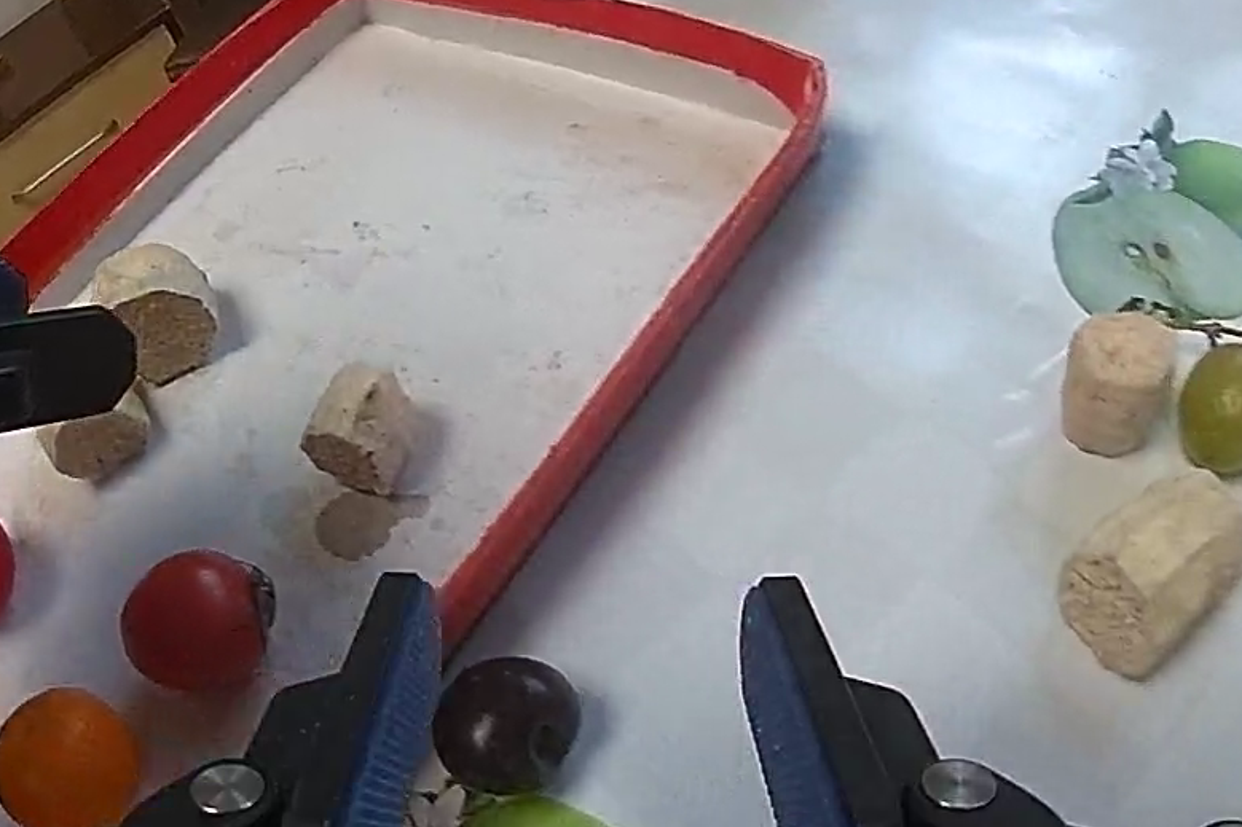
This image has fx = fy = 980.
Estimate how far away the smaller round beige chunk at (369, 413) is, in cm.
23.5
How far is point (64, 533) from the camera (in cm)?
24.3
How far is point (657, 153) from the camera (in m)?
0.29
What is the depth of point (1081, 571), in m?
0.17
